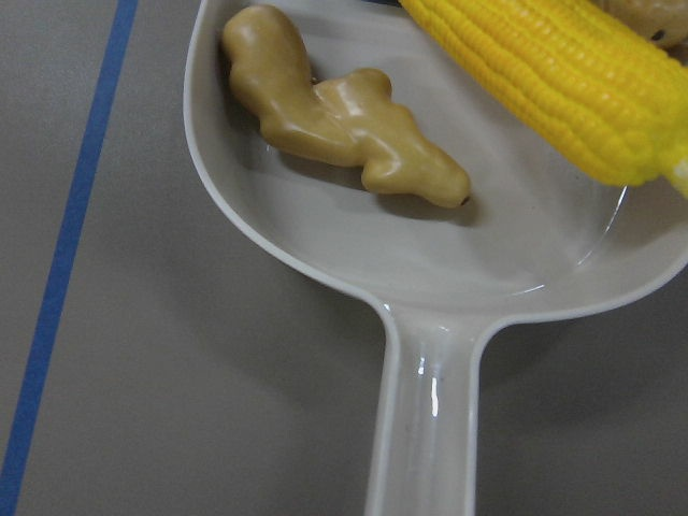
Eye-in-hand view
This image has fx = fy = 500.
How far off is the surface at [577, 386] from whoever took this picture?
About 22.6 cm
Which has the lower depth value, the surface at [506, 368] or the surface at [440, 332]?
The surface at [440, 332]
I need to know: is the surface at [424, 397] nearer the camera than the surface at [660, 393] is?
Yes
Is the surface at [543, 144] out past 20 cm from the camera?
Yes
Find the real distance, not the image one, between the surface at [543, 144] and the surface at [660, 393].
About 12.8 cm
